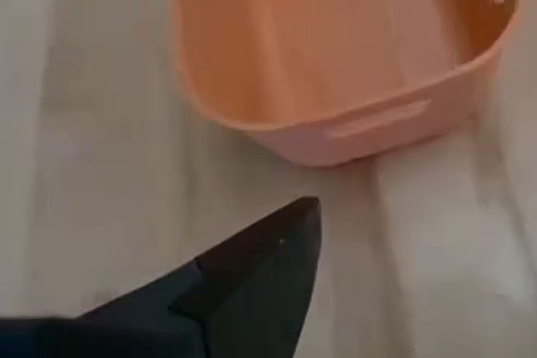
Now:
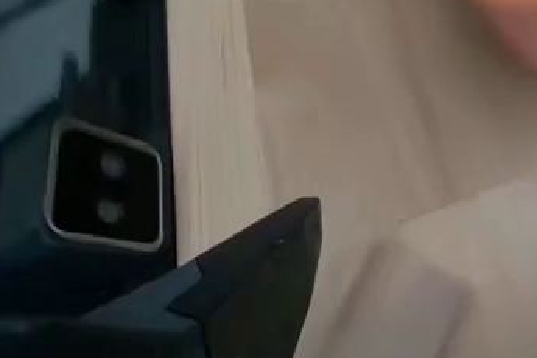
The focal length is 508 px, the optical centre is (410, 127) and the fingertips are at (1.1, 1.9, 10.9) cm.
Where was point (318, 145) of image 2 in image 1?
[84, 192]
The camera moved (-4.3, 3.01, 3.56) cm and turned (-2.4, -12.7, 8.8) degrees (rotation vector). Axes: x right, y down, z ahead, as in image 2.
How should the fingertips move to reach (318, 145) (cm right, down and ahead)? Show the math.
Same point in image 1: (84, 192)
Lens distortion: small
Corrected for the turn = (84, 192) rotated by (2.4, 12.7, -8.8) degrees = (236, 201)
Shift in x = 236 - 318 = -82 px
Pixels from centre = 236 - 410 = -174 px
Depth = (focal length × move right - pixels from centre × move ahead) / shift = (508 × (-4.3) - (-174) × 3.56) / (-82) = (-2184.4 - (-619.44)) / (-82) = -1564.96 / (-82) = 19.1 cm
Right of the camera = (x - centre x) × depth / focal length = (318 - 410) × 19.1 / 508 = -3.5 cm
Down from the camera = (y - centre y) × depth / focal length = (145 - 127) × 19.1 / 508 = 0.7 cm
Offset = (right, down, depth) - fingertips = (-3.5, 0.7, 19.1) - (1.1, 1.9, 10.9) = (-4.6, -1.2, 8.2) cm
Between the fingers? no
